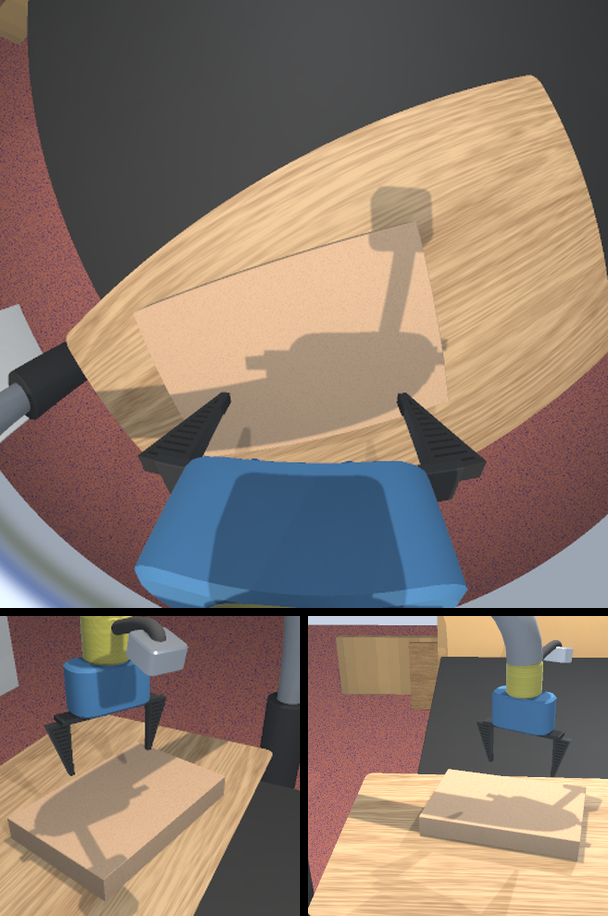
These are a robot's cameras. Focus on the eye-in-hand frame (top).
<question>Find the depth of the box @ (x=304, y=342). Answer in centimeters. Tell me briefly.</question>
<answer>Depth: 22.8 centimeters.</answer>
<question>how much do we shift the wrist sideways to center the fingers on the box @ (x=304, y=342)
Answer in centimeters. Tell me briefly.</question>
<answer>About 0.9 centimeters to the left.</answer>
